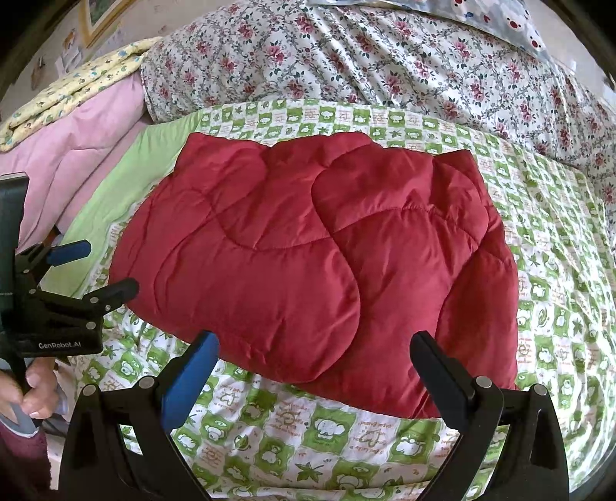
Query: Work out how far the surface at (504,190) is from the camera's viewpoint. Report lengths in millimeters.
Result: 315 mm
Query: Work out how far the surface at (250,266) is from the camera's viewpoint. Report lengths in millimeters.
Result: 189 mm
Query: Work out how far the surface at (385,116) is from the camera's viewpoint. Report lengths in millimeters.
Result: 444 mm
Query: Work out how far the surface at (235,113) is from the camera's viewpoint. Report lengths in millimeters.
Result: 524 mm
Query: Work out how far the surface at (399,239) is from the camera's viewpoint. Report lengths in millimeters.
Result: 183 mm
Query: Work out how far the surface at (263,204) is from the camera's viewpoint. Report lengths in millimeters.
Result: 223 mm
